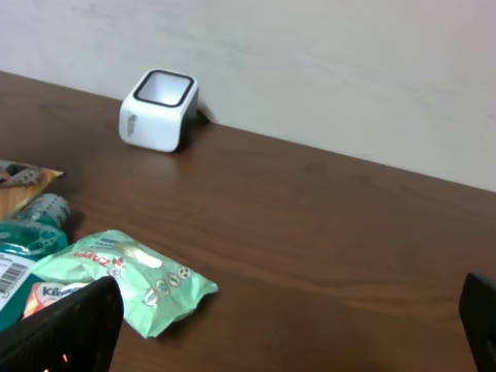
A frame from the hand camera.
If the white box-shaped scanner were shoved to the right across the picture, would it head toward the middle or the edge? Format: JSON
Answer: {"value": "the middle"}
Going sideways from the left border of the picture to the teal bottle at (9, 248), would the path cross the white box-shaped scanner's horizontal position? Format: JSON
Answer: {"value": "no"}
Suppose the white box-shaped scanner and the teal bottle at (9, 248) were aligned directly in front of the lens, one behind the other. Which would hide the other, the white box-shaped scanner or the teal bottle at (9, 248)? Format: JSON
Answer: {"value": "the teal bottle"}
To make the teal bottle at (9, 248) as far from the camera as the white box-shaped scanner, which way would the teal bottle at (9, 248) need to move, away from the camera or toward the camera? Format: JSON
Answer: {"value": "away from the camera"}
